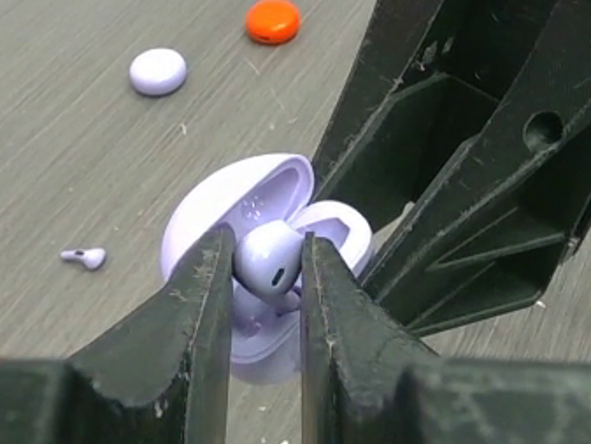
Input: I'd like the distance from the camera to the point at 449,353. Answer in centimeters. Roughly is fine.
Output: 43
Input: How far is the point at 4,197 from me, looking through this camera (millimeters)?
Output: 521
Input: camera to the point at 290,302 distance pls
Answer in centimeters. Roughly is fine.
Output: 15
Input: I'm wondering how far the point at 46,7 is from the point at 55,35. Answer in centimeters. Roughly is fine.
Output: 5
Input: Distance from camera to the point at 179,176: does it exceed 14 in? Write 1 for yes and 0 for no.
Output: 1
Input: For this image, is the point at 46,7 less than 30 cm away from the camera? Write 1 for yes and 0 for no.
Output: 0
